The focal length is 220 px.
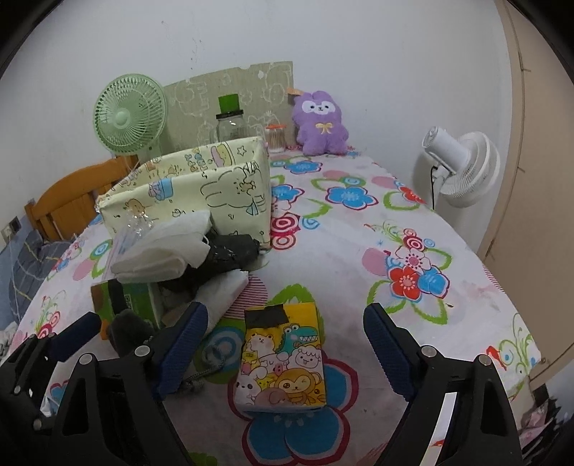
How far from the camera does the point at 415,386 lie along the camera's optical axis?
5.6cm

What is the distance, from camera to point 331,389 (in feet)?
0.39

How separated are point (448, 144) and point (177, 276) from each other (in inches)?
28.91

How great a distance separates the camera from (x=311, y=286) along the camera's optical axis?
0.631ft

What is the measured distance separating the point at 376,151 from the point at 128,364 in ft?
2.63

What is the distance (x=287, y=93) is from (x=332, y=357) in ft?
2.20

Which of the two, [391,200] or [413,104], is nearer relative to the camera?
[391,200]

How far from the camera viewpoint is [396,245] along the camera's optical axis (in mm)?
223

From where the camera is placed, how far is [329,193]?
34.0 cm

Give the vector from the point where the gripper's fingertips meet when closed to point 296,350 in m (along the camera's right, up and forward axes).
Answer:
(0.006, -0.026, -0.008)

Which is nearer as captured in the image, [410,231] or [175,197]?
[175,197]

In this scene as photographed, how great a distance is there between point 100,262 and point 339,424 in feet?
1.20

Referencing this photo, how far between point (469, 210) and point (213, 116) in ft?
3.99

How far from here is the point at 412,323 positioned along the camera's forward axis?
0.15 m

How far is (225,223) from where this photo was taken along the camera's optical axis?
0.700 ft

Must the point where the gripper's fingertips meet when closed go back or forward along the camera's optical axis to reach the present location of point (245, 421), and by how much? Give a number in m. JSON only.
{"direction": "back", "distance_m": 0.024}

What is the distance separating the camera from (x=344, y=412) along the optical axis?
0.345ft

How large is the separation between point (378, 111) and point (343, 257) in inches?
24.76

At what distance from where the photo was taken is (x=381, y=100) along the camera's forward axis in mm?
557

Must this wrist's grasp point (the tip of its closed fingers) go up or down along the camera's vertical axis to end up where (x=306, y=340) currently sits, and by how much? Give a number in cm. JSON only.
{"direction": "down", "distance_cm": 2.1}

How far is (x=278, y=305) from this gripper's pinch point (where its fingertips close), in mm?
22

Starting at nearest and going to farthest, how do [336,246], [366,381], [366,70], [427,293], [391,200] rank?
1. [366,381]
2. [427,293]
3. [336,246]
4. [391,200]
5. [366,70]

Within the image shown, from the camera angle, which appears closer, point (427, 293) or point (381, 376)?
point (381, 376)

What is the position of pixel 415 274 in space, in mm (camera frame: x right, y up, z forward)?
(126, -27, 187)

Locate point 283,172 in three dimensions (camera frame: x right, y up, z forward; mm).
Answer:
(-4, 152, 438)

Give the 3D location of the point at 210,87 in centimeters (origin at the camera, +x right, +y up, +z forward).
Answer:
(-22.4, 47.7, 51.1)

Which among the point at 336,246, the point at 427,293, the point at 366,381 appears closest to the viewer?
the point at 366,381
